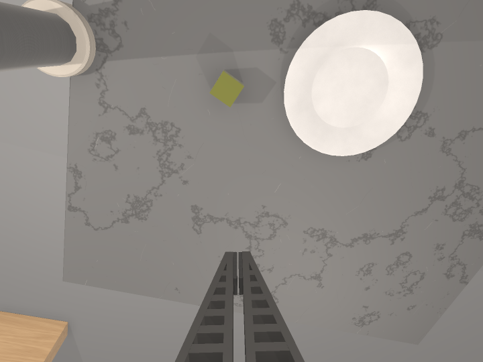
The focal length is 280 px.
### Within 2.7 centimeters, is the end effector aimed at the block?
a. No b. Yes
a

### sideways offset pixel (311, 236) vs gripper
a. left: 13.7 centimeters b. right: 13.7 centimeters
b

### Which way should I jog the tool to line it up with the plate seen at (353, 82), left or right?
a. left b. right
b

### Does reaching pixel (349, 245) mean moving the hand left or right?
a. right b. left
a

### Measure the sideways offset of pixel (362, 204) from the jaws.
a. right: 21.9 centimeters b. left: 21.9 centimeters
a

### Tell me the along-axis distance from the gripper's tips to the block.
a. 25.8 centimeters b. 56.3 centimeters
a

